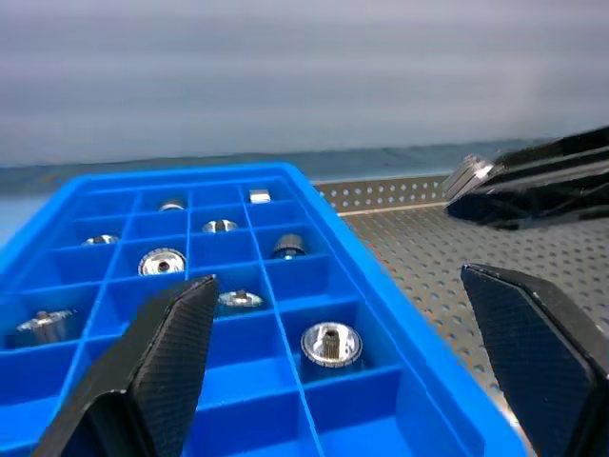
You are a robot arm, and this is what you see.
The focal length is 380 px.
depth of the spot at (x=142, y=188)
[cm] Answer in JSON.
Answer: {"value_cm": 39.2}
Give the depth of the spot at (x=594, y=355) relative to the camera. [cm] Answer in JSON.
Answer: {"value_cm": 6.1}
how far away is the spot at (x=33, y=314) from the camera in this shot
[cm] Answer in JSON.
Answer: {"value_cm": 22.9}
From the camera, how far is the spot at (x=153, y=420)? [cm] Answer in JSON.
Answer: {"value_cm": 6.4}
Looking at this photo, what's the depth of the spot at (x=208, y=318)? [cm] Answer in JSON.
Answer: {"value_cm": 9.5}
